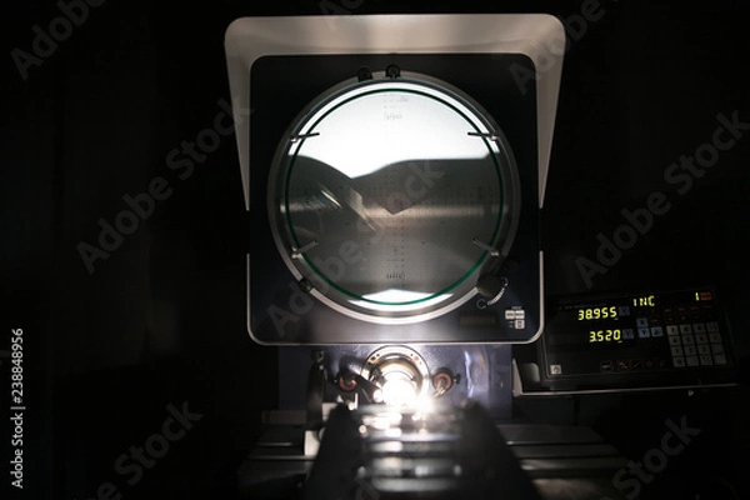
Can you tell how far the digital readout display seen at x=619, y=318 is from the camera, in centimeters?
116.1 cm from the camera.
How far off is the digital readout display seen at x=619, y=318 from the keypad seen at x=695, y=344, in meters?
They're about 0.107 m apart.
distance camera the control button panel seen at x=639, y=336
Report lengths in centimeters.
The control button panel seen at x=639, y=336 sits about 115.4 cm away.
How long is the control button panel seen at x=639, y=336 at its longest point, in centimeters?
About 25.9 cm, I think.
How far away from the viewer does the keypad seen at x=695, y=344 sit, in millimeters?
Approximately 1148 mm.
